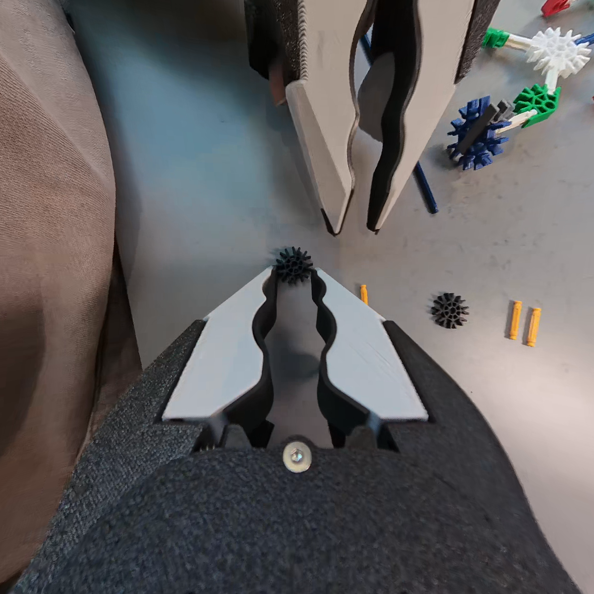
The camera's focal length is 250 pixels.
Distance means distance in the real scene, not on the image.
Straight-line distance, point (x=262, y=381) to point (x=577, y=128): 28.0 centimeters.
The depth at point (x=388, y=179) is 11.5 centimeters.
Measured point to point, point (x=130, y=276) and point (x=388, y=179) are 15.2 centimeters apart.
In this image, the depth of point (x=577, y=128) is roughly 18.0 centimeters.
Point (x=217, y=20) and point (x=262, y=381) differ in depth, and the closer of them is point (x=262, y=381).
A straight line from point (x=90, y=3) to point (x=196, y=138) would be 11.4 centimeters long.
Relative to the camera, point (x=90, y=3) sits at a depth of 16.3 centimeters.
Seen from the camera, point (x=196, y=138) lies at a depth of 16.1 centimeters.
